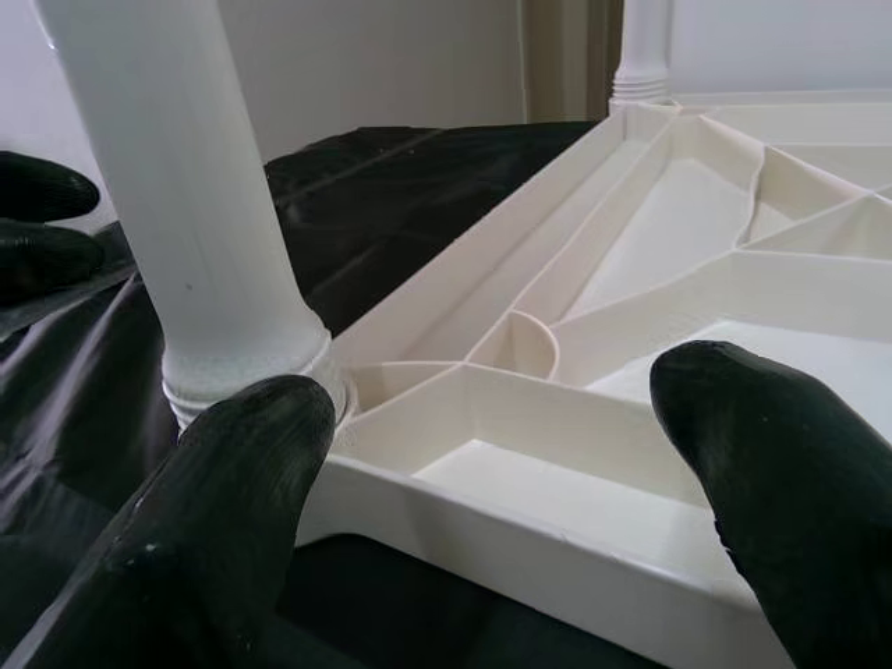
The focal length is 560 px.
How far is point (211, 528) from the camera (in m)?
0.06
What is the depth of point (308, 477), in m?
0.09
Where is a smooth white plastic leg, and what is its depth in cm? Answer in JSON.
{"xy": [149, 70], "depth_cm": 10.5}
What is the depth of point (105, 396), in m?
0.27
